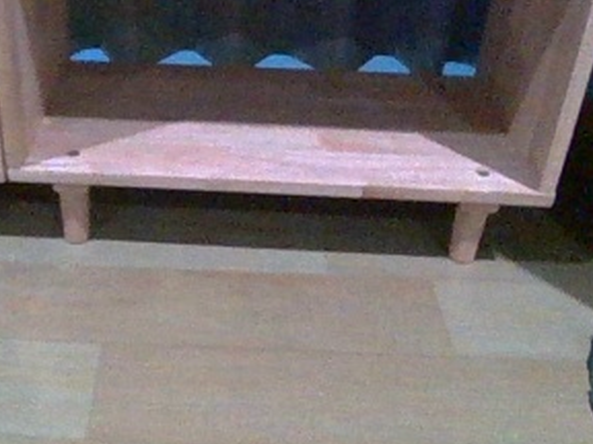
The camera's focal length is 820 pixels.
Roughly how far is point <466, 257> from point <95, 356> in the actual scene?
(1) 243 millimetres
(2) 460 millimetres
(2) 460 millimetres
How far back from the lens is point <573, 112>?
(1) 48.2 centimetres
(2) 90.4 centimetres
(2) 90.4 centimetres
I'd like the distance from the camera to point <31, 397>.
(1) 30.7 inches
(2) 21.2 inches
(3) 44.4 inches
(1) 30.7 inches
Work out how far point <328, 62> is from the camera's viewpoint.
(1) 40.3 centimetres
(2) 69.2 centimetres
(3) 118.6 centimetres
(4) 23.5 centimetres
(3) 118.6 centimetres
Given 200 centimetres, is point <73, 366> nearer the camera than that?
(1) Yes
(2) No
(1) Yes
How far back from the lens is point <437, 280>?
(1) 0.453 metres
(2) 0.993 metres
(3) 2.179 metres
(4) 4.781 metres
(2) 0.993 metres
